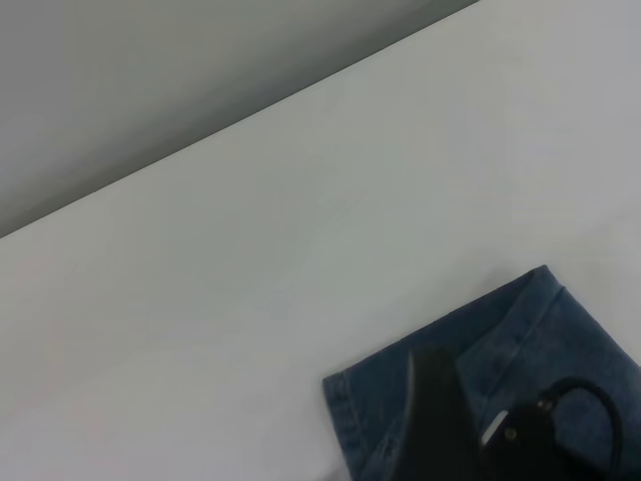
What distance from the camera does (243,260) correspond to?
1.685 ft

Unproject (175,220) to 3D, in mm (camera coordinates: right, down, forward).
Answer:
(-134, -23, 547)

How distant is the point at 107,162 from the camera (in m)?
0.624

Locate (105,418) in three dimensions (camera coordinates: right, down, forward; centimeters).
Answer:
(-16.6, 12.9, 46.5)

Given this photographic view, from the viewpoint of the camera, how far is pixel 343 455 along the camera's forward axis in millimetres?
423

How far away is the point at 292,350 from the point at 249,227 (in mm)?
121

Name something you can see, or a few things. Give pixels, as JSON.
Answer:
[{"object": "pants", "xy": [561, 330]}]

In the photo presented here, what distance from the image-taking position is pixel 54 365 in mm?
495

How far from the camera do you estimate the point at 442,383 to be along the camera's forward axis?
4.23 inches

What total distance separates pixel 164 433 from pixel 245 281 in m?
0.131

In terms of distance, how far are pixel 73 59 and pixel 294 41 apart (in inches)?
8.18

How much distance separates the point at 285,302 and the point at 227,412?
0.094 metres

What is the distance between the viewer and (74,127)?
0.567m

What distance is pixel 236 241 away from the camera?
0.524 meters

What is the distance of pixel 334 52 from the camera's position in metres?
0.645
